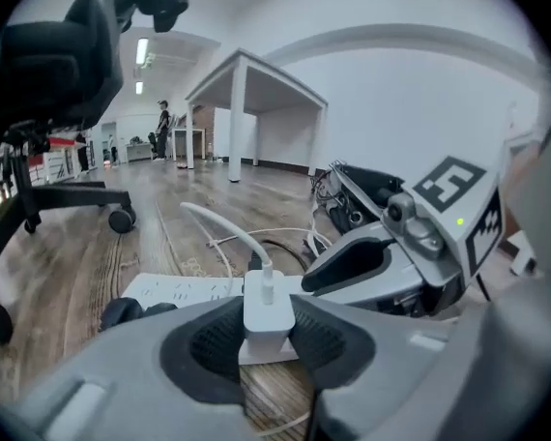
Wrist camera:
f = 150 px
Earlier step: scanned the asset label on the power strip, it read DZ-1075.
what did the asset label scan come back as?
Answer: The label read DZ-1075.
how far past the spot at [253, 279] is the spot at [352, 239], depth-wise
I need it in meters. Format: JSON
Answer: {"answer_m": 0.052}
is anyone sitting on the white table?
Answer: No, nobody is sitting on the table.
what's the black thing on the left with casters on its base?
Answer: It's an office chair.
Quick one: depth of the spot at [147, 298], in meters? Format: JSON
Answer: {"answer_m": 0.111}
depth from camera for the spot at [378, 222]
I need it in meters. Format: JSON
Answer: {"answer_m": 0.152}
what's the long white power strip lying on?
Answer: It's lying on the wood-look floor.
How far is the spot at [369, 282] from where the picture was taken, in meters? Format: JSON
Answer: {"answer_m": 0.101}
